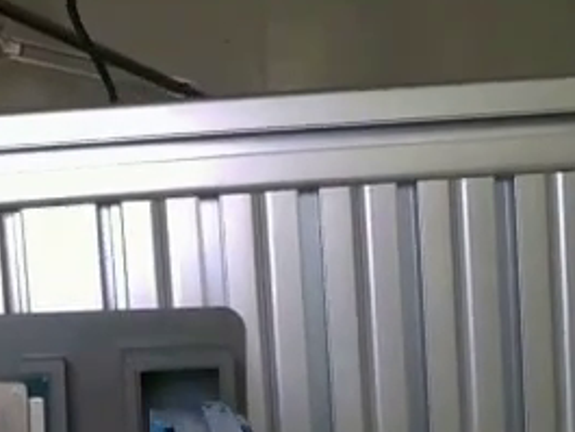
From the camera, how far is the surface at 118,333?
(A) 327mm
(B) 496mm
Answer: A
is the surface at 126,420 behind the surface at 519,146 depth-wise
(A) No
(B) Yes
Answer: A
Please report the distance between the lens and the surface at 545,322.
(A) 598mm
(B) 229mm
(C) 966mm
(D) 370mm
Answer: D
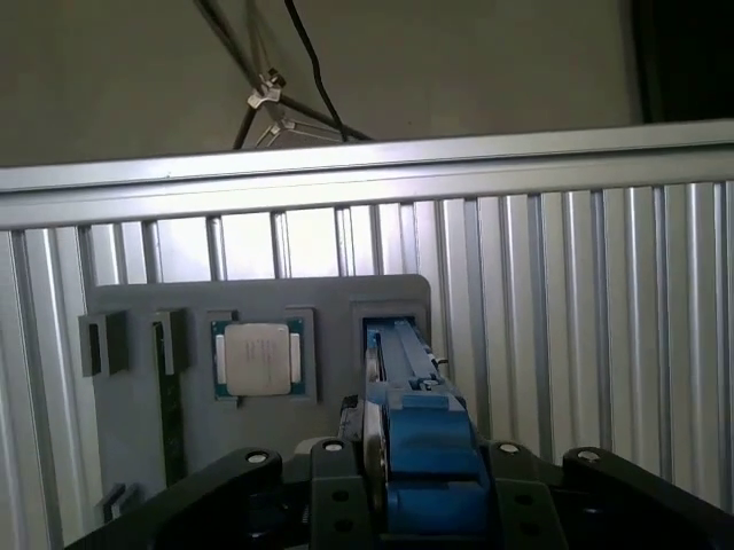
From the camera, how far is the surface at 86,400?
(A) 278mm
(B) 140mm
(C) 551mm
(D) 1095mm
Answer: A
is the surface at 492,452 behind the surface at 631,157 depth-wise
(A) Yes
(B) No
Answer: B
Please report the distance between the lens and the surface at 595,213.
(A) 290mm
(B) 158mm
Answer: A
